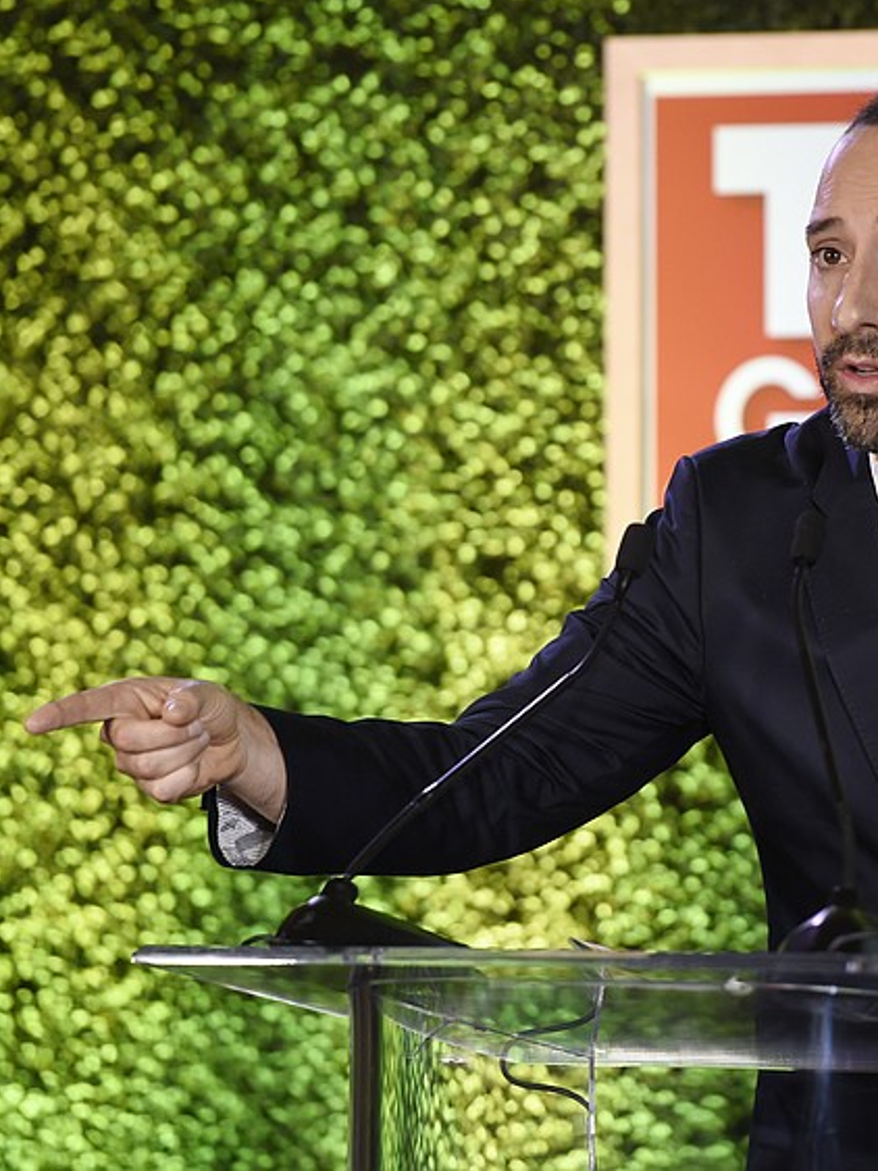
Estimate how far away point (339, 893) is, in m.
5.428
